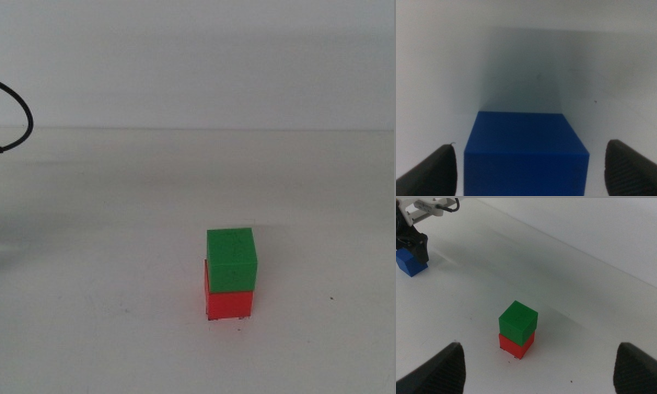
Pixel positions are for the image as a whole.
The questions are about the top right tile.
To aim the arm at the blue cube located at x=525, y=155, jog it zero centimetres left and one centimetre up.
